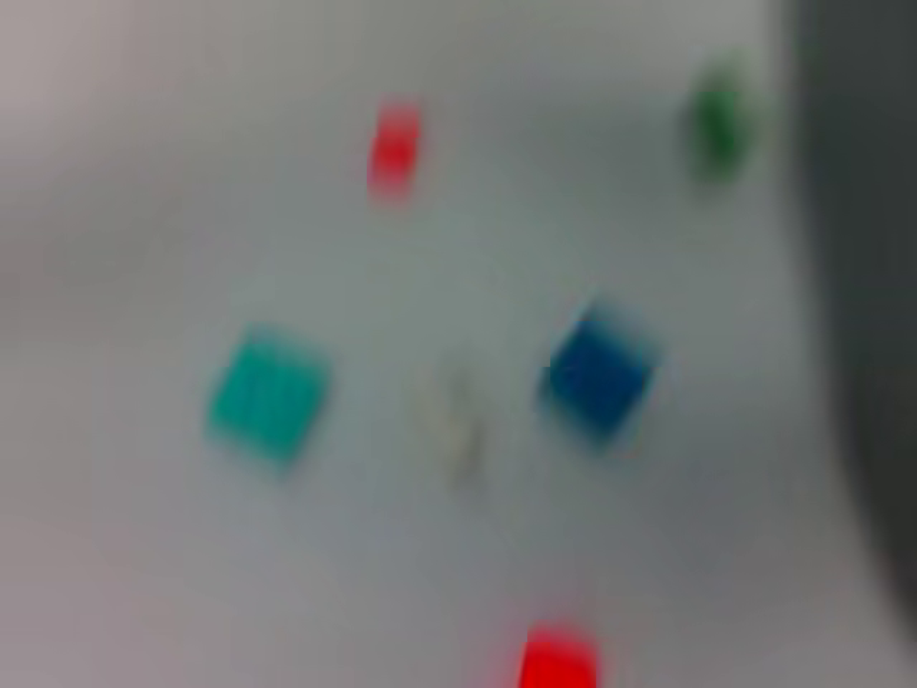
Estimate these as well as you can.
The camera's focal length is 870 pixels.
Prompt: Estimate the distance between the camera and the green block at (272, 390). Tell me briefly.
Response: The green block at (272, 390) sits about 0.280 m away.

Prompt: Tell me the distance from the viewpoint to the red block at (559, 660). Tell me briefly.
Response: About 0.263 m from the camera.

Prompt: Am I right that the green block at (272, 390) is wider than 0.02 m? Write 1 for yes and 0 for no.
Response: 1

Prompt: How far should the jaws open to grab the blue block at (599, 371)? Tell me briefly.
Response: 0.031 m wide.

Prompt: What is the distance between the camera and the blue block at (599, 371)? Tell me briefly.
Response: I'd say 0.290 m.

